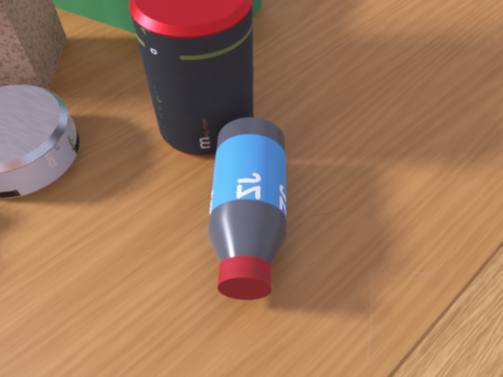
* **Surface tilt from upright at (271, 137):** 54°
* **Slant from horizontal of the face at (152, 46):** 90°
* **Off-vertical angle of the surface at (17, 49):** 0°
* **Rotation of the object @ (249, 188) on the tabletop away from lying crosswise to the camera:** 88°
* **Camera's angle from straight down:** 36°
